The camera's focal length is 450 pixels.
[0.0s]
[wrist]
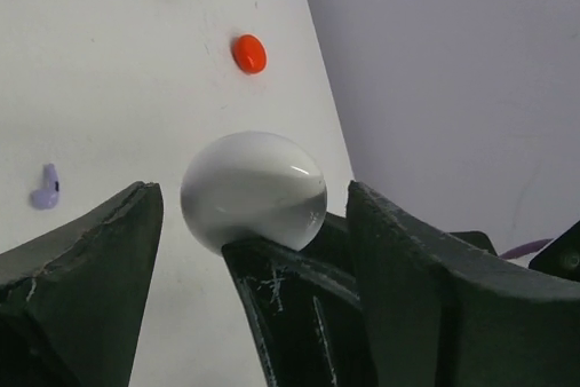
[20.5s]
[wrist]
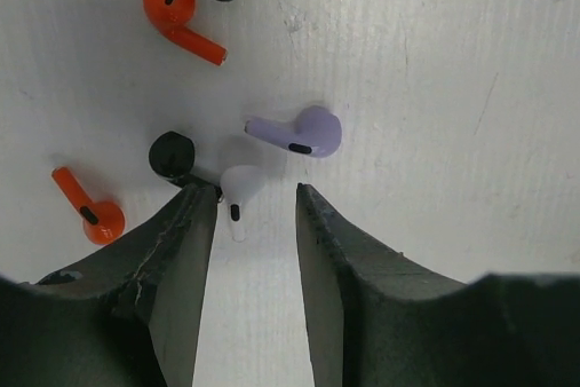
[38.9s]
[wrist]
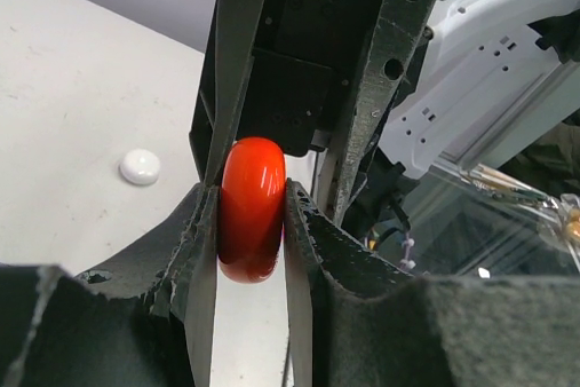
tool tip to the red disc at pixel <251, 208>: 0.019 m.
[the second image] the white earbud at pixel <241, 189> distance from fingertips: 0.018 m.
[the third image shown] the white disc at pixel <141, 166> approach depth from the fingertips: 0.237 m.
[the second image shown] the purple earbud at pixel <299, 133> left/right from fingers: 0.016 m right.
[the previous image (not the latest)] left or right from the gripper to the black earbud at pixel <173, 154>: Left.
